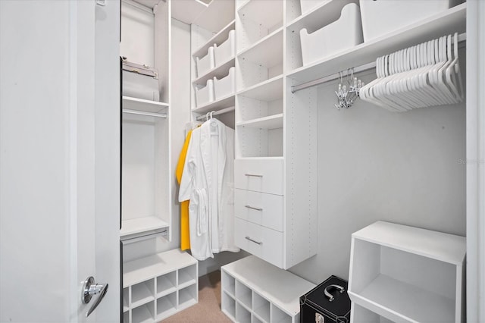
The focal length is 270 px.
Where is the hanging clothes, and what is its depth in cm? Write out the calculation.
Pixel: (211, 189)
Endpoints: (209, 257), (211, 119)
Size in pixels = √((211 - 209)² + (257 - 119)²) = 138 px
Real size ≈ 118.2 cm
Depth = focal length × real size / size in pixels = 270 × 118.2 / 138 = 231.3 cm
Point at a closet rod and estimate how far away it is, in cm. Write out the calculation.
Pixel: (356, 70)
Endpoints: (291, 90), (465, 37)
Size in pixels = √((465 - 291)² + (90 - 37)²) = 182 px
Real size ≈ 96.2 cm
Depth = focal length × real size / size in pixels = 270 × 96.2 / 182 = 142.7 cm
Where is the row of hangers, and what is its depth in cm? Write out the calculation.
Pixel: (417, 76)
Endpoints: (360, 96), (458, 62)
Size in pixels = √((458 - 360)² + (96 - 62)²) = 104 px
Real size ≈ 46.0 cm
Depth = focal length × real size / size in pixels = 270 × 46.0 / 104 = 119.4 cm
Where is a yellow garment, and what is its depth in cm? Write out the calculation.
Pixel: (184, 203)
Endpoints: (184, 249), (187, 133)
Size in pixels = √((187 - 184)² + (249 - 133)²) = 116 px
Real size ≈ 104.1 cm
Depth = focal length × real size / size in pixels = 270 × 104.1 / 116 = 242.3 cm
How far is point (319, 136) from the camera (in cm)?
187.6
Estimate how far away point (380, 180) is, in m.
1.558
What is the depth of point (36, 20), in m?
0.689
